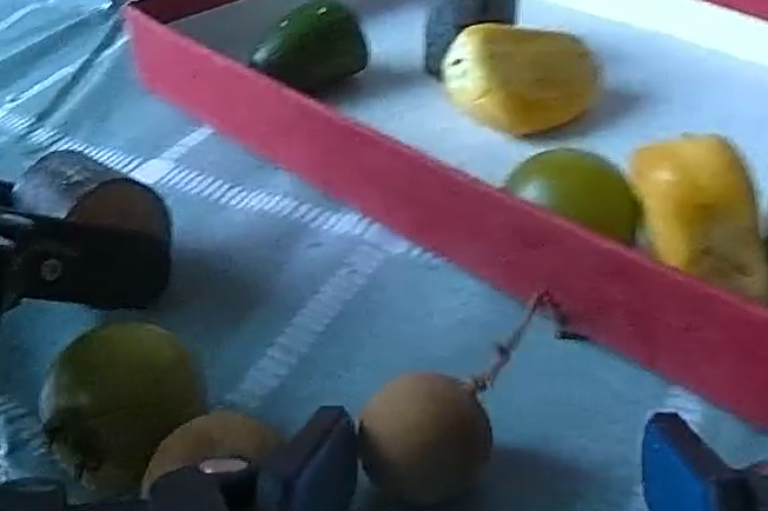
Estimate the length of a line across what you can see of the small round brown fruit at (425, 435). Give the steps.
Real size ~ 2.5 cm
Opposite edges: (425, 372), (425, 505)
Size in pixels = 505 - 372 = 133 px
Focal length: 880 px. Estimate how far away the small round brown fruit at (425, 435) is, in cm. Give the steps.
Distance = focal length * real size / size in pixels = 880 * 2.5 / 133 = 16.5 cm
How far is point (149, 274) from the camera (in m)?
0.202
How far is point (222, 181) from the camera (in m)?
0.268
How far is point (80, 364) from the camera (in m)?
0.140
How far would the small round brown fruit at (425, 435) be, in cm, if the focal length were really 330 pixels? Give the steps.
Distance = focal length * real size / size in pixels = 330 * 2.5 / 133 = 6.2 cm
